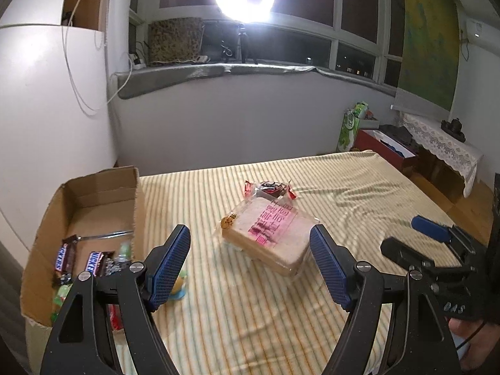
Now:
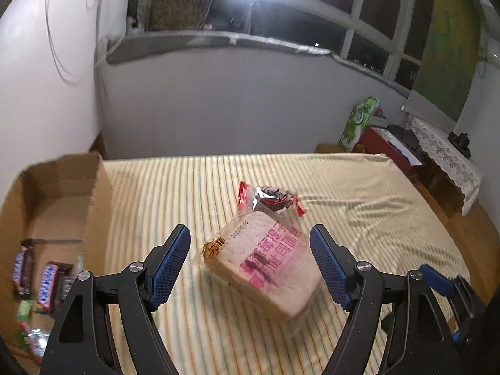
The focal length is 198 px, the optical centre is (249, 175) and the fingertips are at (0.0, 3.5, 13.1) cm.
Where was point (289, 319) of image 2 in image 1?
[288, 266]
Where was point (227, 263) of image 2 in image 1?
[239, 230]
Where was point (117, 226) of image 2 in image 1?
[151, 221]
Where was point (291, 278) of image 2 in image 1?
[287, 237]
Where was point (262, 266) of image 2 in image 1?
[264, 230]
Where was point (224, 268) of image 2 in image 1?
[237, 234]
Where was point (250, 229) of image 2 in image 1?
[254, 209]
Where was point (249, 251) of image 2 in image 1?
[254, 221]
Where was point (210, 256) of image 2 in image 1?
[226, 226]
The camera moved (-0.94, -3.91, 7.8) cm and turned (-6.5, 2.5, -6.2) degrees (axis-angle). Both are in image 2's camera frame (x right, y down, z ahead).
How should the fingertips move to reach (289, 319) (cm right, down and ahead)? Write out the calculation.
Match in image 1: (288, 266)
Lens distortion: too large to triangulate
Depth ~ 13.0 cm
Right of the camera ~ 3.3 cm
Down from the camera ~ 11.9 cm
From the fingertips = (right, down, depth) - fingertips = (3.3, 11.9, 13.0) - (0.0, 3.5, 13.1) = (3.3, 8.4, -0.1) cm
If I closed now, would that point be between the fingertips? no
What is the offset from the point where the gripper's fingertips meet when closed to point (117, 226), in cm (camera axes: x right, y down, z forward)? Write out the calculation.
Match in image 1: (151, 221)
Lens distortion: too large to triangulate
Depth ~ 19.0 cm
Right of the camera ~ -15.7 cm
Down from the camera ~ 6.1 cm
From the fingertips = (right, down, depth) - fingertips = (-15.7, 6.1, 19.0) - (0.0, 3.5, 13.1) = (-15.7, 2.6, 5.9) cm
If I closed now, would that point be between the fingertips? no
